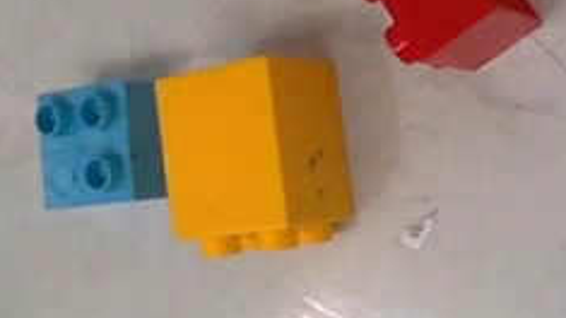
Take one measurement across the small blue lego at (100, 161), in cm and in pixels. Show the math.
Physical size ≈ 3.1 cm
Endpoints: (91, 86), (105, 203)
Apparent size = √((105 − 91)² + (203 − 86)²) = 118 px
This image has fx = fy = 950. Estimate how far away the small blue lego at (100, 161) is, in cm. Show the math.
Depth = focal length × physical size ÷ apparent size = 950 × 3.1 ÷ 118 = 25.0 cm
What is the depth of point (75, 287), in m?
0.277
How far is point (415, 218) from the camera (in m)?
0.223
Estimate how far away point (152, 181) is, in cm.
24.9
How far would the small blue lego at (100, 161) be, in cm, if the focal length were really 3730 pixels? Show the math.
Depth = focal length × physical size ÷ apparent size = 3730 × 3.1 ÷ 118 = 98.0 cm
